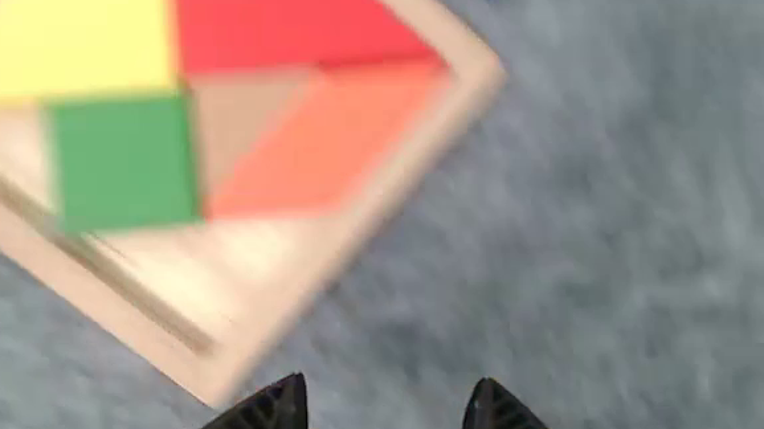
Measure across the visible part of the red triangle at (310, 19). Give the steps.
Physical size ≈ 5.5 cm
Edges: (177, 29), (392, 13)
Apparent size = √((392 − 177)² + (29 − 13)²) = 216 px
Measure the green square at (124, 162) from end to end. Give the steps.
Physical size ≈ 3.4 cm
Edges: (55, 169), (193, 156)
Apparent size = √((193 − 55)² + (169 − 156)²) = 139 px
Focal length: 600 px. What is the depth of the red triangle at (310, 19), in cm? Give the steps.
Distance = focal length × physical size ÷ apparent size = 600 × 5.5 ÷ 216 = 15.3 cm
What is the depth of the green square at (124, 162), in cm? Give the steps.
Distance = focal length × physical size ÷ apparent size = 600 × 3.4 ÷ 139 = 14.7 cm
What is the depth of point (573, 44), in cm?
16.6
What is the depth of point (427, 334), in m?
0.172
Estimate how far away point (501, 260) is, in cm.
17.2
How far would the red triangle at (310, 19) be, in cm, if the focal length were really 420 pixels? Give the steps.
Distance = focal length × physical size ÷ apparent size = 420 × 5.5 ÷ 216 = 10.7 cm
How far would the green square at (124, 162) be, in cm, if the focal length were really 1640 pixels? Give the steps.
Distance = focal length × physical size ÷ apparent size = 1640 × 3.4 ÷ 139 = 40.1 cm
